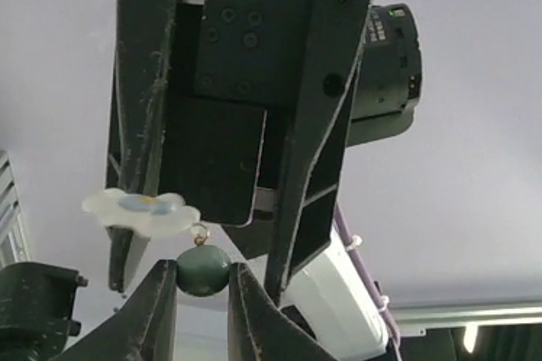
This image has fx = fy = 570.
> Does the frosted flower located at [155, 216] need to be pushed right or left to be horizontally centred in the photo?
Right
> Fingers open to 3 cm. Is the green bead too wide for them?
No
